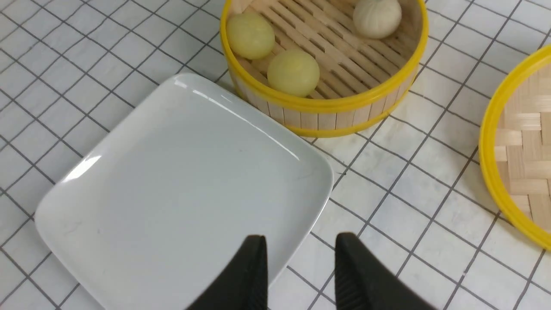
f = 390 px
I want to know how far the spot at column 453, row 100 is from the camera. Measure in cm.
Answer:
It's about 43.9 centimeters away.
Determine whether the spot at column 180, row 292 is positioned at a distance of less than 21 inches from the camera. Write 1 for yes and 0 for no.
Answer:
1
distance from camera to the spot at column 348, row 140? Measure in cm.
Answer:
Somewhere near 43.0 centimeters.
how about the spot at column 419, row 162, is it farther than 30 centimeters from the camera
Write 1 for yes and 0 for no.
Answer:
1
